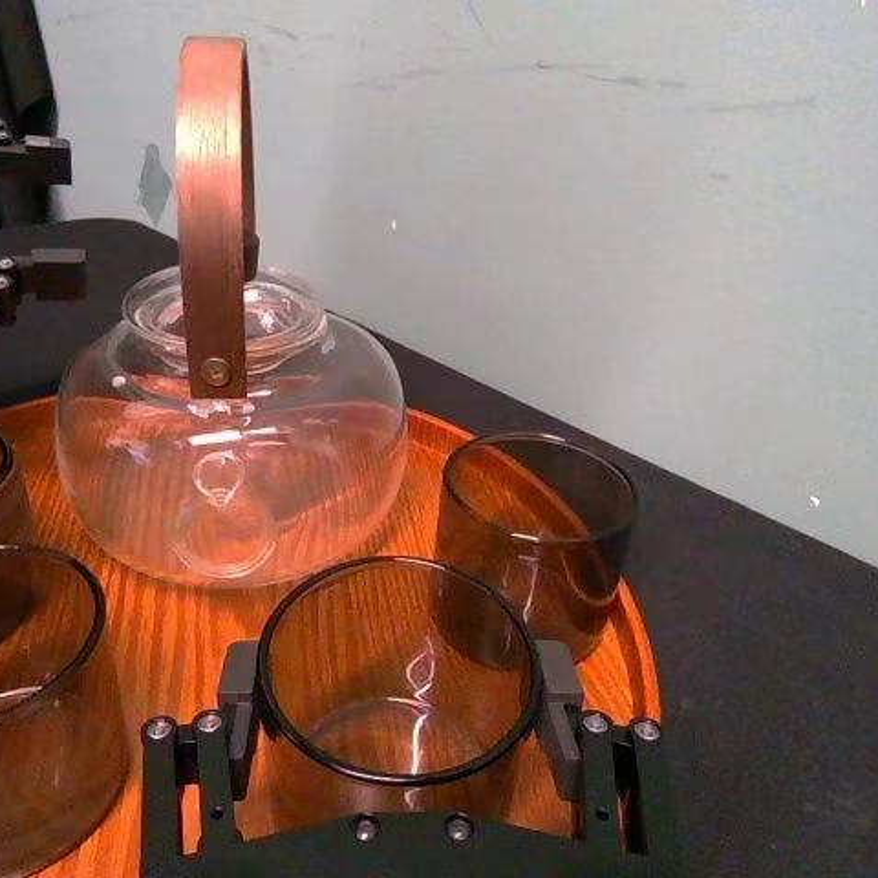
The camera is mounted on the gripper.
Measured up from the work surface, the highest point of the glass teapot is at 18 cm.
